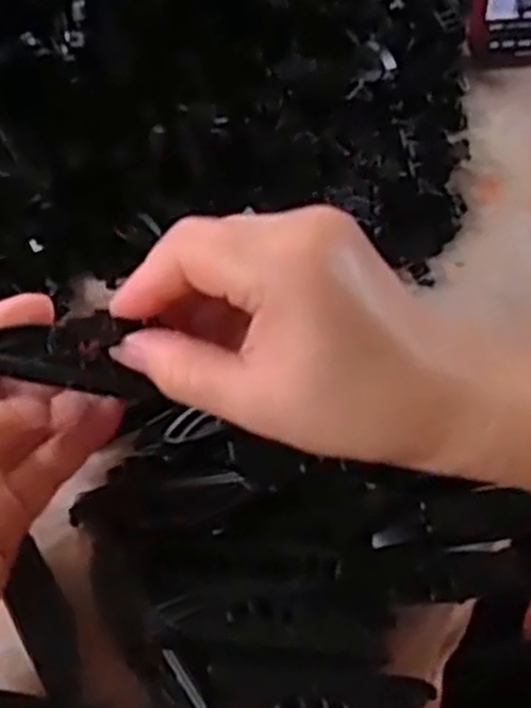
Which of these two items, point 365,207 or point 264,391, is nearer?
point 264,391

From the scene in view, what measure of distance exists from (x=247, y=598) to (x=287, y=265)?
119mm

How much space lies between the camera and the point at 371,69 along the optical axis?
0.40 metres

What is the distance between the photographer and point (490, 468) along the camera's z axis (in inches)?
10.48

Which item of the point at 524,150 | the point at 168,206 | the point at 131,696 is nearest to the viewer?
the point at 131,696

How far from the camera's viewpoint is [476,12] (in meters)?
0.43

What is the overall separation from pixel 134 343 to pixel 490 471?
0.12 meters

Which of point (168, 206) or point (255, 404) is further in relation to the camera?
point (168, 206)

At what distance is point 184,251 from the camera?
0.801 feet

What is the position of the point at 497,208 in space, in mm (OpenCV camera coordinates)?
(116, -73, 408)

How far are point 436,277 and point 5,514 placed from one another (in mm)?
222

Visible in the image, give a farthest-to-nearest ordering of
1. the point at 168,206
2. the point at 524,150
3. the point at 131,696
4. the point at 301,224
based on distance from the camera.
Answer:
the point at 524,150, the point at 168,206, the point at 131,696, the point at 301,224

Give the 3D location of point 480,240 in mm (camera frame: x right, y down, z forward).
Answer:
(105, -56, 399)

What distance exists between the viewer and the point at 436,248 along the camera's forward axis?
392mm

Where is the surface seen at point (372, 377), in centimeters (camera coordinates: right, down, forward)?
(3.2, 0.7, 24.0)

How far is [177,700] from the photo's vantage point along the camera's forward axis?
277 mm

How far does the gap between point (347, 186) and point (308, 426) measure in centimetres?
16.1

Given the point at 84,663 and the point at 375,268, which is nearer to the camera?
the point at 375,268

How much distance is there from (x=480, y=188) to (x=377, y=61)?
82 mm

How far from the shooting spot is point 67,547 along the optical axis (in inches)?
12.35

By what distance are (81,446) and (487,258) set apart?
22.0cm

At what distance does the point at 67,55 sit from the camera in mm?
335

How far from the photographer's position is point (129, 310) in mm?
265
